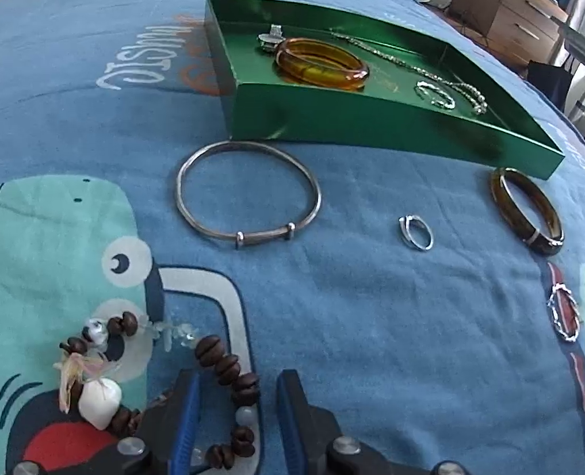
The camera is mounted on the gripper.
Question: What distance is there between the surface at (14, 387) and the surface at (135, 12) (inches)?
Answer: 16.1 inches

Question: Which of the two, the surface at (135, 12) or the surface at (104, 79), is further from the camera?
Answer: the surface at (135, 12)

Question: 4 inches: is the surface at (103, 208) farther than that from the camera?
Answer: yes

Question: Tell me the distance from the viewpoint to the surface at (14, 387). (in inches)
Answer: 3.6 inches

